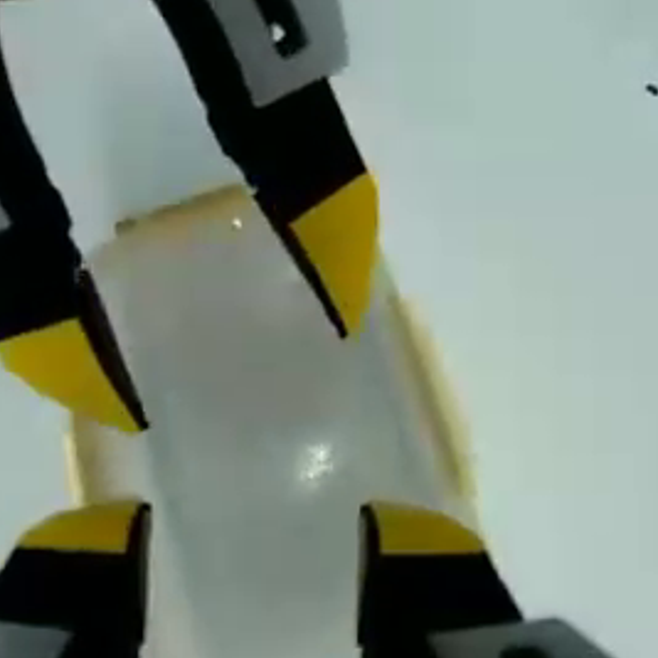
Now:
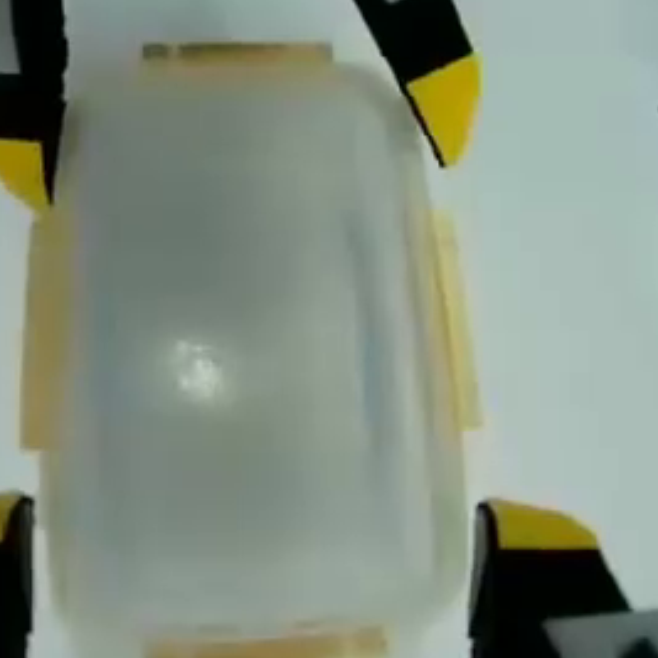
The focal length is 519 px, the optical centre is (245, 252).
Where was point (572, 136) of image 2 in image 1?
[558, 155]
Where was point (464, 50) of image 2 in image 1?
[355, 169]
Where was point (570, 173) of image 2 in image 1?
[563, 195]
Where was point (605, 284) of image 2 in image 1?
[621, 296]
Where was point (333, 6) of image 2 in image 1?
hidden
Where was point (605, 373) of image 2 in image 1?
[639, 385]
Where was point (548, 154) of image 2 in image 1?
[536, 183]
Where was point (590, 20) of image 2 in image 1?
[553, 22]
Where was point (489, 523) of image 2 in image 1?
on the gripper
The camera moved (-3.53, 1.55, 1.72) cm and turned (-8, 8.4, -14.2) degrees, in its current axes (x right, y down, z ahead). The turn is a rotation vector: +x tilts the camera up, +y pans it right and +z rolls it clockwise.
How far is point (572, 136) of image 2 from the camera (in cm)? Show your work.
Match in image 1: (558, 155)
Lens distortion: too large to triangulate
Depth ≈ 24.2 cm
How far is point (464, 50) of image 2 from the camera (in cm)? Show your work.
Match in image 1: (355, 169)
Lens distortion: too large to triangulate
Depth ≈ 10.6 cm
